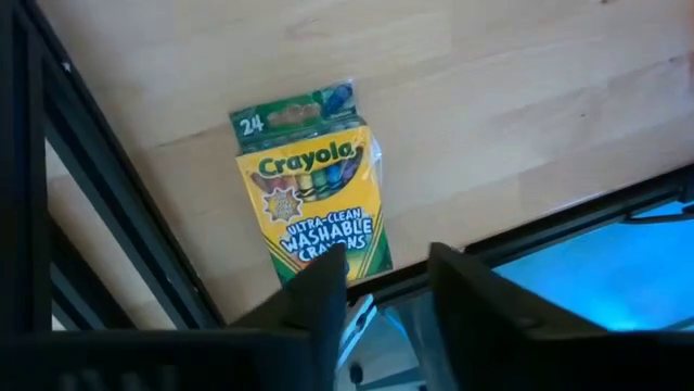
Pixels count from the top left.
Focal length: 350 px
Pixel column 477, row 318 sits 7.2 centimetres from the camera.
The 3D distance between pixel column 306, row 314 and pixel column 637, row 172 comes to 32.8 centimetres.
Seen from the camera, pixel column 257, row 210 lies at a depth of 19.4 centimetres.
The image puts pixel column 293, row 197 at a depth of 19.4 centimetres.
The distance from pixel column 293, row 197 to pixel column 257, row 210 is 2.1 centimetres.
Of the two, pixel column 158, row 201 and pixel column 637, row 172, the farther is pixel column 637, row 172.
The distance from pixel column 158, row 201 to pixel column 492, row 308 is 20.3 centimetres.
